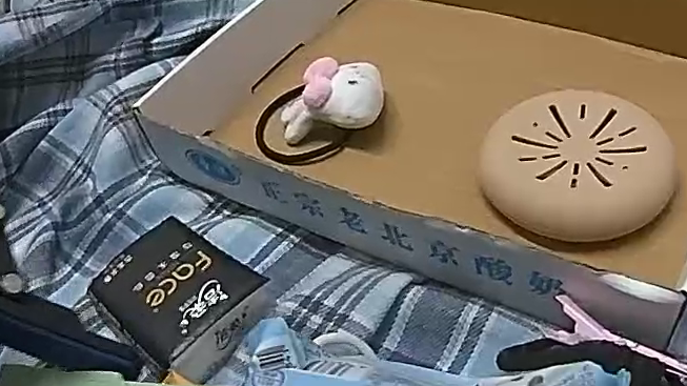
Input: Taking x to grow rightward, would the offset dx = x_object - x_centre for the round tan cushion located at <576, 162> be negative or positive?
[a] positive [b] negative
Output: [a] positive
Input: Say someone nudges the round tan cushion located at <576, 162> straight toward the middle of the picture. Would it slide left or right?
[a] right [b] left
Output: [b] left
